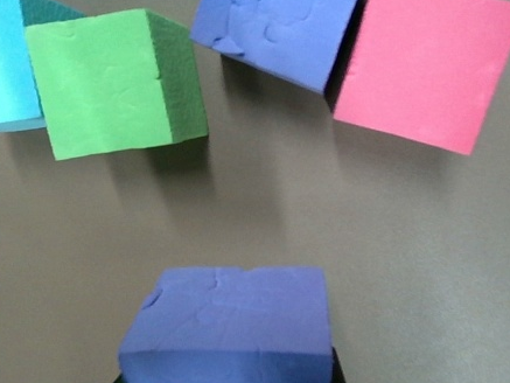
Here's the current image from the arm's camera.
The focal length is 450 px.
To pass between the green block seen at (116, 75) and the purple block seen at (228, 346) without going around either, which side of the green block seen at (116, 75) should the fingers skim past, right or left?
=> right
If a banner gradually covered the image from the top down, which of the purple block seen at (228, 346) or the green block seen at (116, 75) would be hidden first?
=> the green block
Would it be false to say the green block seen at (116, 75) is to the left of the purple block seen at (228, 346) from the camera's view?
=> no
